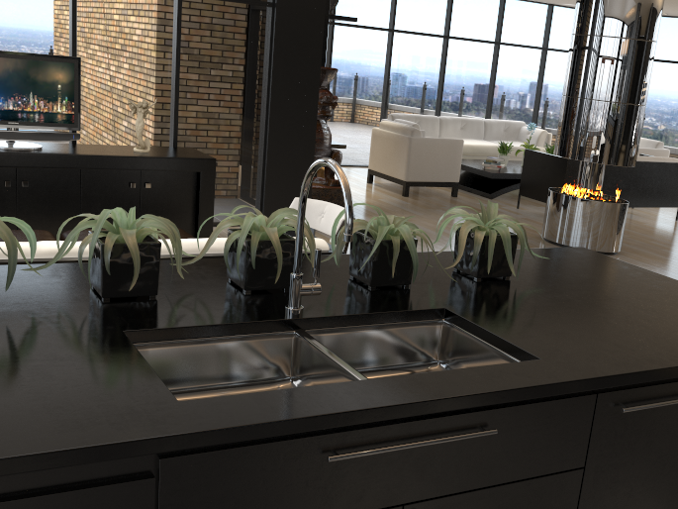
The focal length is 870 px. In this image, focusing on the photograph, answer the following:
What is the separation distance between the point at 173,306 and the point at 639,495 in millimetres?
1278

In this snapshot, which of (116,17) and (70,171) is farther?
(116,17)

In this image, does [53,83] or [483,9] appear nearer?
[53,83]

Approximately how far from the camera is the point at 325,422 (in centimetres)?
166

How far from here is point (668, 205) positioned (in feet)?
36.0

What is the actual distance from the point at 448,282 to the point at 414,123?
10.1m

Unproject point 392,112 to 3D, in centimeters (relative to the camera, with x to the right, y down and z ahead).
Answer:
(82, -217, 1346)

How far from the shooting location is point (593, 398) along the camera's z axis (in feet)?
6.51

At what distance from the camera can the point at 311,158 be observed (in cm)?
851

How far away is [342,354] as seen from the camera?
7.58 ft

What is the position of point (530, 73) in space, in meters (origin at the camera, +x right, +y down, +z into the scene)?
(3.17, -2.99, 14.44)

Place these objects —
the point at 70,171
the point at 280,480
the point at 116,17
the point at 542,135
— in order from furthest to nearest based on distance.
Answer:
the point at 542,135, the point at 116,17, the point at 70,171, the point at 280,480

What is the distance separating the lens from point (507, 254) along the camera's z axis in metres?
2.71

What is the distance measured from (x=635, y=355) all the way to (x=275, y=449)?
3.36 feet

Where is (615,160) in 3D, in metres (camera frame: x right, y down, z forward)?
(2.68, -0.91, 8.36)

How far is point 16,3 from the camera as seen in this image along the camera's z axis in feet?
23.5

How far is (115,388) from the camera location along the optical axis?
1.70m

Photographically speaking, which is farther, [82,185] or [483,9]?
[483,9]

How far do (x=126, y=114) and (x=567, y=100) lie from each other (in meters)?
4.21

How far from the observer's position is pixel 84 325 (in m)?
2.04

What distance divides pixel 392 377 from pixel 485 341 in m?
0.48

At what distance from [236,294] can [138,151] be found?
5178 millimetres

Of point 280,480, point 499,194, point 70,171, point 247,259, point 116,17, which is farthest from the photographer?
point 499,194
